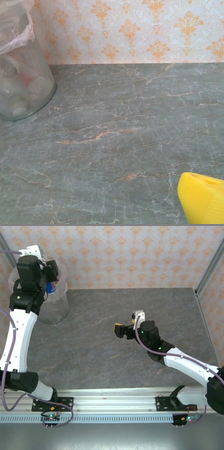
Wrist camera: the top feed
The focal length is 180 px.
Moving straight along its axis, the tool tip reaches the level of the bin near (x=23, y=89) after 15.0 inches.
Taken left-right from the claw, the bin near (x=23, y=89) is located 6.4 inches to the left.
